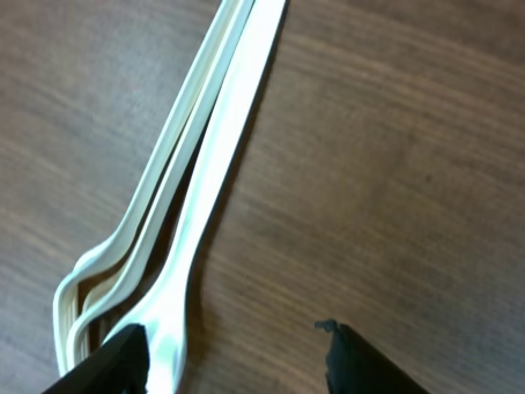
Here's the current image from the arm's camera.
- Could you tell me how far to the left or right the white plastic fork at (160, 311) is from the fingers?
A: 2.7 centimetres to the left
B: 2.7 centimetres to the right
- A
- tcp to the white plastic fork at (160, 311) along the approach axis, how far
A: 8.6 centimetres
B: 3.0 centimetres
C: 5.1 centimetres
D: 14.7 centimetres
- B
